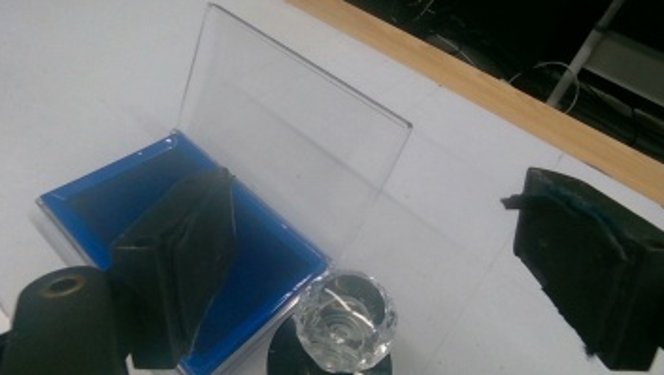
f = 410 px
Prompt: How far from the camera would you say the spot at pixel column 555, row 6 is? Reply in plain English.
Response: Maybe 143.3 centimeters.

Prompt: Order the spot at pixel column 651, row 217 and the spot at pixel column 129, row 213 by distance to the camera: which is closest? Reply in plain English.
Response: That's the spot at pixel column 129, row 213.

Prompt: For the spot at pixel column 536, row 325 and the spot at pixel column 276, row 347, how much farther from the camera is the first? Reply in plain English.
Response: It's 5.0 centimeters farther away.

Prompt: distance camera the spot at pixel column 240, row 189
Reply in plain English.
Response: It's roughly 23.8 centimeters from the lens.

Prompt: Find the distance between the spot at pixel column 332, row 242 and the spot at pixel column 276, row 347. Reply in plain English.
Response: About 7.6 centimeters.

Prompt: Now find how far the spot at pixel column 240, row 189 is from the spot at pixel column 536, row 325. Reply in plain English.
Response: Looks like 18.2 centimeters.

